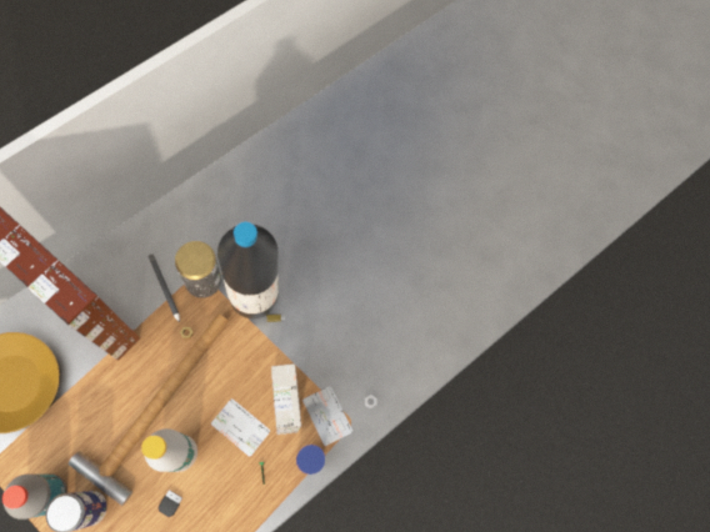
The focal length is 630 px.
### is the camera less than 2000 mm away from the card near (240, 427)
yes

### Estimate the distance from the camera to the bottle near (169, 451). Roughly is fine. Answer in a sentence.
It's roughly 849 mm from the lens.

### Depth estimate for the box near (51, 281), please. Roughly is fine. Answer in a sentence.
It's roughly 810 mm from the lens.

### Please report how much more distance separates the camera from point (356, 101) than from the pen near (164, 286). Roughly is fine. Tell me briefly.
Around 176 mm, I think.

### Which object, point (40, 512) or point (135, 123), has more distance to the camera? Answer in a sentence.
Point (135, 123) is further away.

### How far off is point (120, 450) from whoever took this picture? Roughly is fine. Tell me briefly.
995 mm, roughly.

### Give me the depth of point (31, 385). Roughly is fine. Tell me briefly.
Close to 1030 mm.

